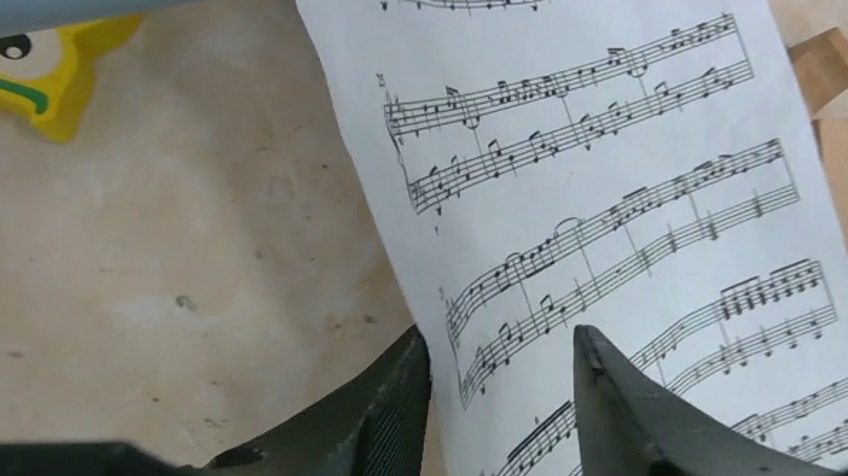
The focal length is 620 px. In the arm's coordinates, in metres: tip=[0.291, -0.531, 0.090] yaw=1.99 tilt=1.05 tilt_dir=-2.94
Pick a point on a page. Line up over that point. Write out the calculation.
Page: pixel (578, 137)
Spot straight below the gripper: (430, 343)
Offset right in the image ≈ 0.049 m
Offset up in the image ≈ 0.075 m
Image right, in the arm's axes = (cos(yaw), sin(yaw)) = (cos(1.99), sin(1.99)) = (-0.407, 0.913)
Image up, in the arm's axes = (-sin(yaw), cos(yaw)) = (-0.913, -0.407)
Move = offset right · image right + offset up · image up = 0.049 · (-0.407, 0.913) + 0.075 · (-0.913, -0.407) = (-0.088, 0.014) m
Goal = tip + move = (0.291, -0.531) + (-0.088, 0.014) = (0.203, -0.517) m
Distance to move = √((-0.088)² + 0.014²) = 0.089 m
Lined up before moving (within 0.02 m)? 0.089 ≥ 0.02, so no
